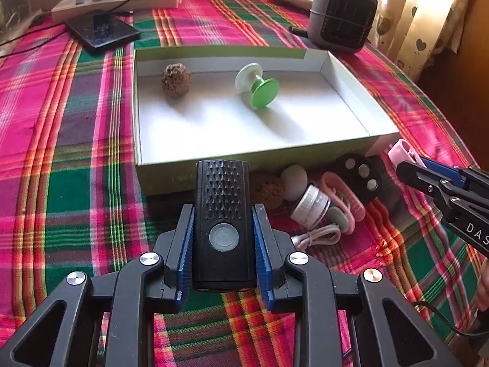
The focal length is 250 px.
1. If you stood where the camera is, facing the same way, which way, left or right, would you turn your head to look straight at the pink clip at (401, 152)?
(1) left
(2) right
2
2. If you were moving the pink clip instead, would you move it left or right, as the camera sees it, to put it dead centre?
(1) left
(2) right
1
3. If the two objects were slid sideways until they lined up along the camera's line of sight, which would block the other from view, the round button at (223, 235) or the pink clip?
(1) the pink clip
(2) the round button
2
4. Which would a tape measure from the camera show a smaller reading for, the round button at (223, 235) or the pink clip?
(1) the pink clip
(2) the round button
2
